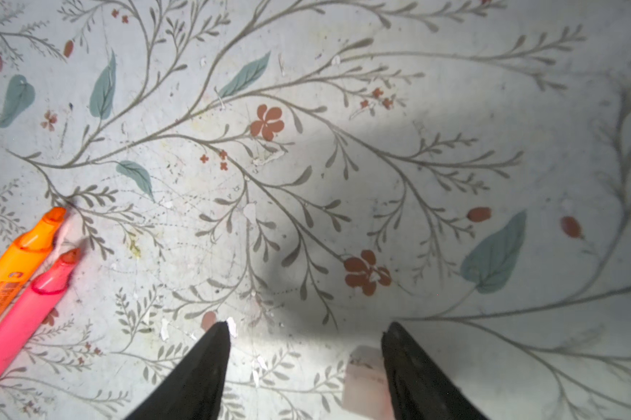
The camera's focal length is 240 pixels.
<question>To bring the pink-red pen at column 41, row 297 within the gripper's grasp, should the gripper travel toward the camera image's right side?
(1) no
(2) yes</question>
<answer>(1) no</answer>
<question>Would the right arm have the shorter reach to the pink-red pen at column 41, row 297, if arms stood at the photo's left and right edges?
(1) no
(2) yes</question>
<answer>(1) no</answer>
